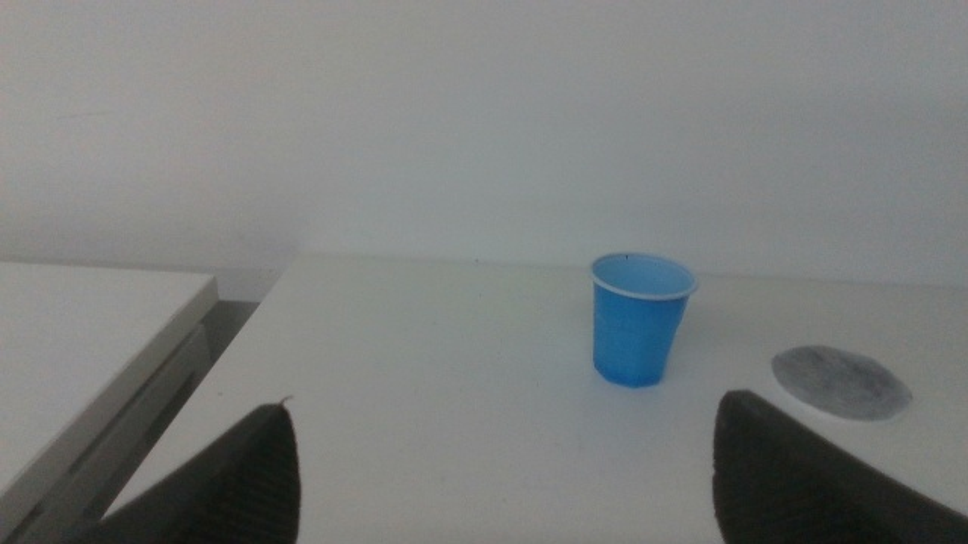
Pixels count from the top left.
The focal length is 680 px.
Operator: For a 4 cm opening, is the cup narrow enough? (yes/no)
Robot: no
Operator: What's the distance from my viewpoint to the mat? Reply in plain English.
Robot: The mat is at a depth of 47.6 cm.
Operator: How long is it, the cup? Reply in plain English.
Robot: End to end, the cup spans about 9.6 cm.
